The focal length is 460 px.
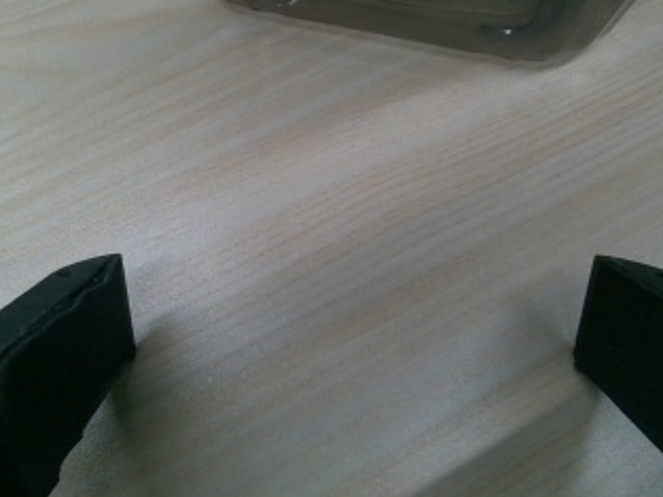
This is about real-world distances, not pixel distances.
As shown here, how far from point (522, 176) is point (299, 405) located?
0.081 meters

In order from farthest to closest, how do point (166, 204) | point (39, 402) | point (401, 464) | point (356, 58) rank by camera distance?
point (356, 58) > point (166, 204) > point (401, 464) > point (39, 402)

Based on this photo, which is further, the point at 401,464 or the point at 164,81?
the point at 164,81

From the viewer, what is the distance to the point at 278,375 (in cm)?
10.0

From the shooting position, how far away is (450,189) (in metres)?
0.121

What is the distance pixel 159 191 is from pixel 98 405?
60 millimetres

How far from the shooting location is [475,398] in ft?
0.327

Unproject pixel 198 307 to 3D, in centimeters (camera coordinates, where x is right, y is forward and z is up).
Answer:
(-3.1, 10.6, -1.4)

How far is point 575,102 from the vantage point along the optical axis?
134 mm

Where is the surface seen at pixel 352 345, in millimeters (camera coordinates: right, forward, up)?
(5, 103, -22)

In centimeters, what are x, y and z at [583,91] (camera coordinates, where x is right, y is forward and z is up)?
(7.3, 13.6, 4.6)

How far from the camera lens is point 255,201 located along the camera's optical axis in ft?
0.386

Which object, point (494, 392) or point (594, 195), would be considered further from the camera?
point (594, 195)

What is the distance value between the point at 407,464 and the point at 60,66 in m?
0.145

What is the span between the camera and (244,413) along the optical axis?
0.097 metres

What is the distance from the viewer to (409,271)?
111 millimetres

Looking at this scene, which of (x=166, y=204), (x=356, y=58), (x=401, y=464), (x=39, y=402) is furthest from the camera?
(x=356, y=58)

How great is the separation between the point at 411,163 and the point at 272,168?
0.037m

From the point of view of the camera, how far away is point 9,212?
0.376 feet

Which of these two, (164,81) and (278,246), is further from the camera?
(164,81)

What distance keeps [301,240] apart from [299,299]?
15 millimetres

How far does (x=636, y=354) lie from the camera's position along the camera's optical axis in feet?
0.231

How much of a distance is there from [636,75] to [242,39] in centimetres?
11.9
